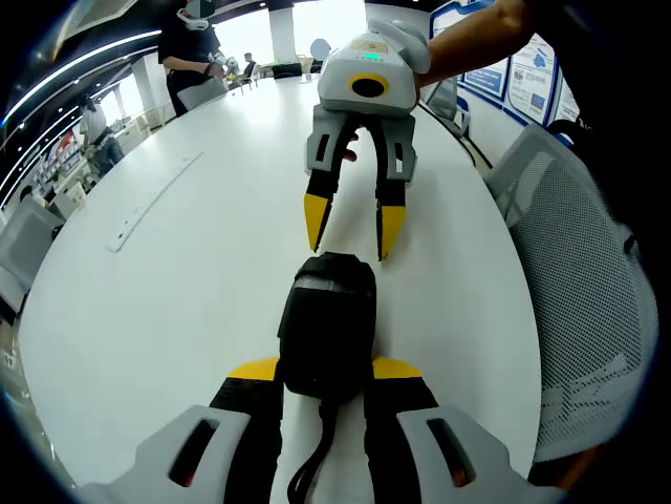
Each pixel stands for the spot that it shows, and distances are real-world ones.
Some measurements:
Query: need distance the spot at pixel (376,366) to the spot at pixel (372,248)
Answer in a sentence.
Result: The straight-line distance between the spot at pixel (376,366) and the spot at pixel (372,248) is 142 millimeters.
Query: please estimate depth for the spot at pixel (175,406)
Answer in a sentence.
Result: The range from the camera to the spot at pixel (175,406) is 121 millimeters.
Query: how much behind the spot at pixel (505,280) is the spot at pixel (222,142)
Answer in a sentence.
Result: From the viewpoint, the spot at pixel (222,142) is farther than the spot at pixel (505,280) by approximately 237 millimeters.
